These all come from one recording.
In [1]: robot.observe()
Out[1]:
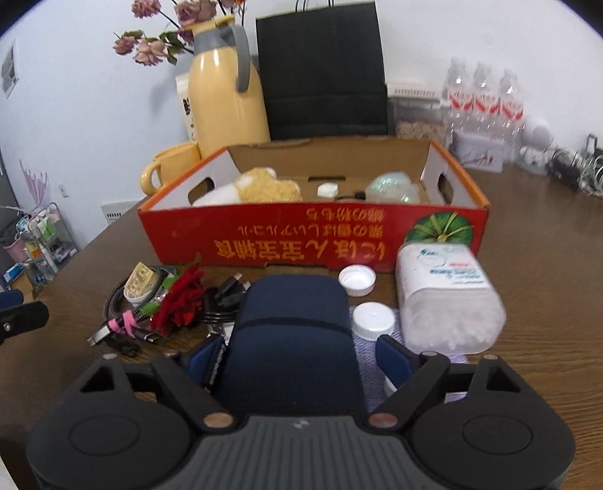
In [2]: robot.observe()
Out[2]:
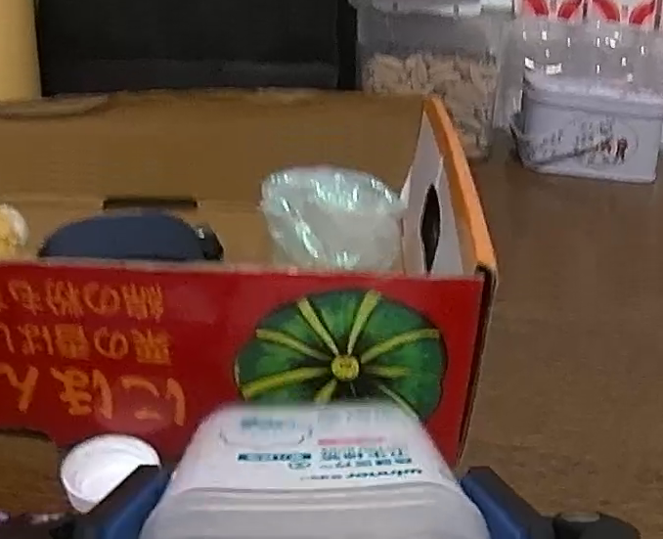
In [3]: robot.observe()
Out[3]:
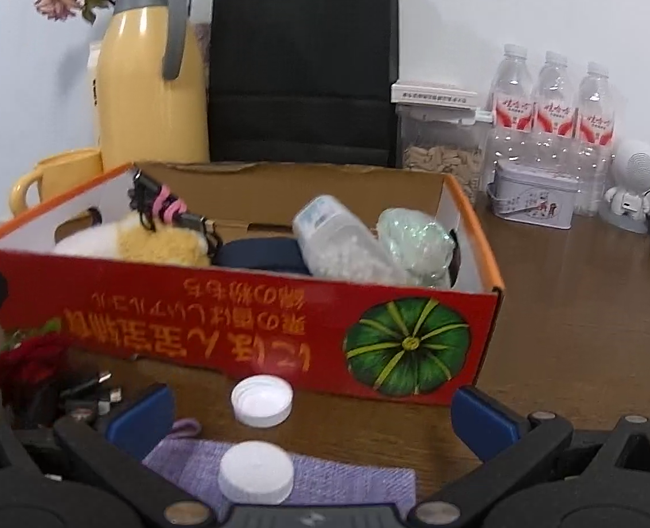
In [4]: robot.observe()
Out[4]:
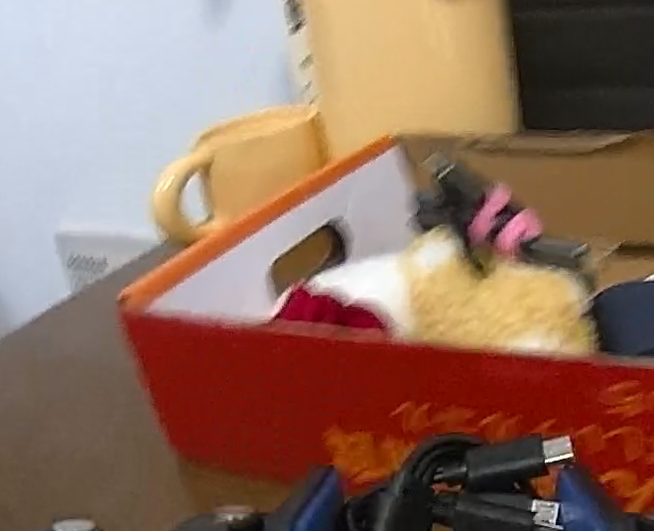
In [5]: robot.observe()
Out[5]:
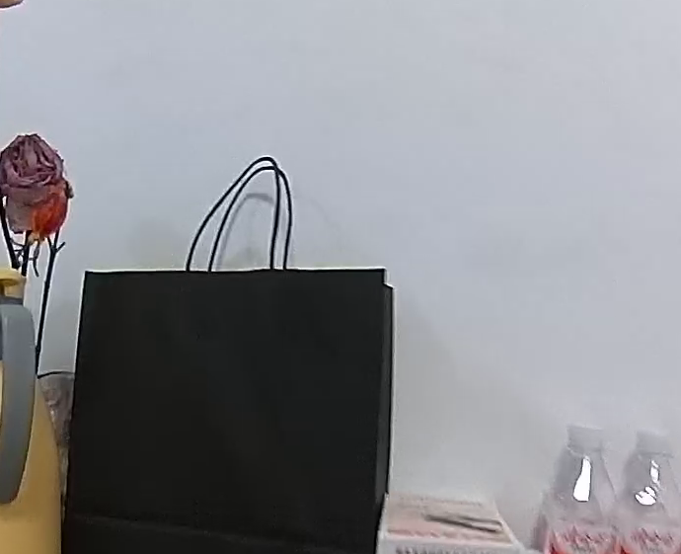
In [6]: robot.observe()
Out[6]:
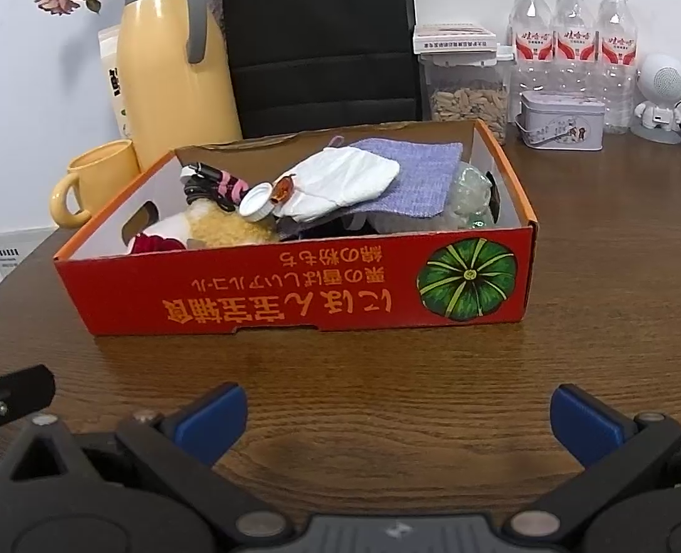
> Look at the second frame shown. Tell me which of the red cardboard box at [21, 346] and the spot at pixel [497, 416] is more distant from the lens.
The spot at pixel [497, 416]
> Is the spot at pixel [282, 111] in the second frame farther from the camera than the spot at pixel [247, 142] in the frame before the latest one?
No
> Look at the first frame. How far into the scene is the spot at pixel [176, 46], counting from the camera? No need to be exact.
About 419 millimetres
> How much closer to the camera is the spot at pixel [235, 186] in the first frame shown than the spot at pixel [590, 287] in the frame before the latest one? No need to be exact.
313 millimetres
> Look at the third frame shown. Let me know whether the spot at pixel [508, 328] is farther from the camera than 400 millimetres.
No
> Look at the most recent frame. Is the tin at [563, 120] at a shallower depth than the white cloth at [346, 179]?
No
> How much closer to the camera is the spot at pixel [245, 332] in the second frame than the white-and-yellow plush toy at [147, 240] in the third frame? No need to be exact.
76 millimetres
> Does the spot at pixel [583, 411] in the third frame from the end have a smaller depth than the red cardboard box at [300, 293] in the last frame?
Yes
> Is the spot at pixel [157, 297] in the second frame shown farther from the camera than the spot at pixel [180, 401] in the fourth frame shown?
No
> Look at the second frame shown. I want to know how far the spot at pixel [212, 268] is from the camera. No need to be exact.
About 190 millimetres
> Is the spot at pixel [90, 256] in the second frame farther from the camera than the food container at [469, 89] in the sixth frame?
No
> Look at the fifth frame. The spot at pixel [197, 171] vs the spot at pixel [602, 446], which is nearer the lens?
The spot at pixel [602, 446]
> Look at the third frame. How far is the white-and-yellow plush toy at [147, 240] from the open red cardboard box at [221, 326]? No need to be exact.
About 108 millimetres
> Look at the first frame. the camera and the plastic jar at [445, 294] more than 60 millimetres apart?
Yes
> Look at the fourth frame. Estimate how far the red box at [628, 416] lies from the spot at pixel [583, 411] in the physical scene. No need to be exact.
About 12 millimetres
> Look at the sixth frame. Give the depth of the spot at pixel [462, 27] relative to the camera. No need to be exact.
About 535 millimetres
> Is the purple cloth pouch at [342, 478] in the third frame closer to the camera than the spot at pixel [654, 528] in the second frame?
Yes
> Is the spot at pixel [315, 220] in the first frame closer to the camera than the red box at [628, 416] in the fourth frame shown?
No
